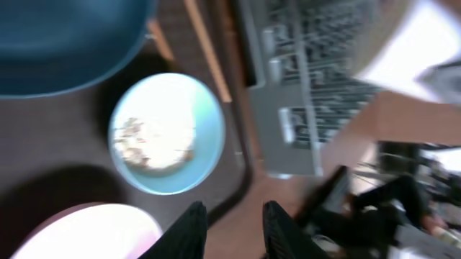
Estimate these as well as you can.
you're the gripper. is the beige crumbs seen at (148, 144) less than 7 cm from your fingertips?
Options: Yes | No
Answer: No
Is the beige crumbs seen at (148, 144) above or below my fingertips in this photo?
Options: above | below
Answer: above
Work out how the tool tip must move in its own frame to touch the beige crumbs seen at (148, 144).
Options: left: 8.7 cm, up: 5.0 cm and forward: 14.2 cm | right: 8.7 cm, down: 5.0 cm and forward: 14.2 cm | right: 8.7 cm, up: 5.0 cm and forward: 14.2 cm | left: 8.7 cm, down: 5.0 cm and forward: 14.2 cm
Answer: left: 8.7 cm, down: 5.0 cm and forward: 14.2 cm
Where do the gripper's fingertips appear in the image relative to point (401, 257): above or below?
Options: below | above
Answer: above
